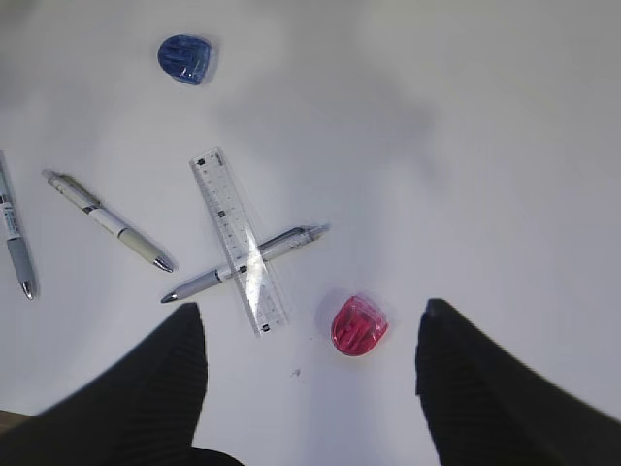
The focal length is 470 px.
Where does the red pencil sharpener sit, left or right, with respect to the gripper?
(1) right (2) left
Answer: 1
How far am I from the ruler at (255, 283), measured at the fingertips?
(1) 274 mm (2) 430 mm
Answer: 1
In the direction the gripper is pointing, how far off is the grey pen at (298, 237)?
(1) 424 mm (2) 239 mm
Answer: 2
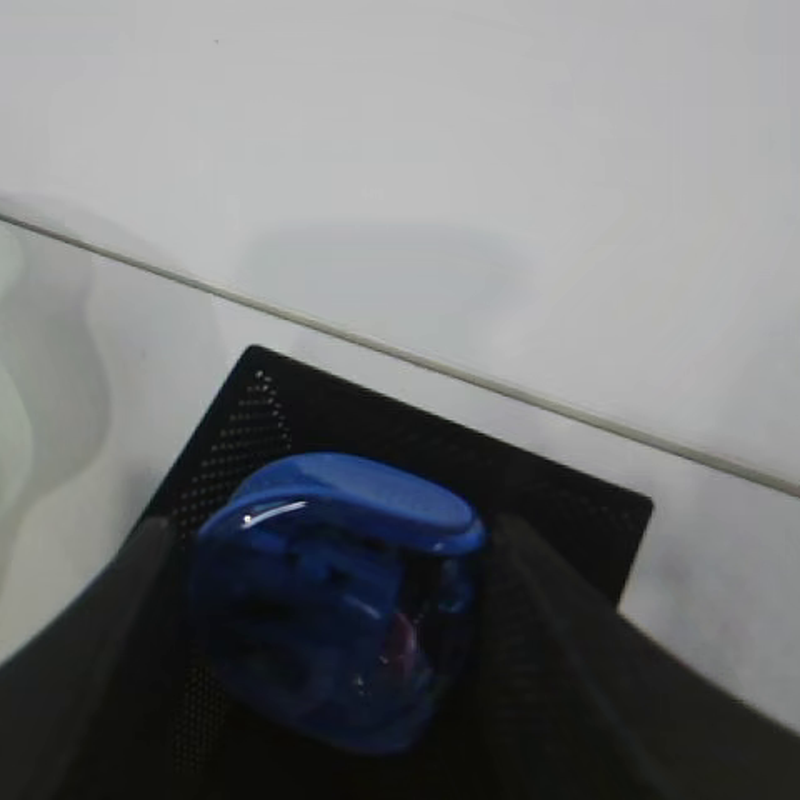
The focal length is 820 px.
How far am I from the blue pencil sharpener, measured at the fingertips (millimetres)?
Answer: 12 mm.
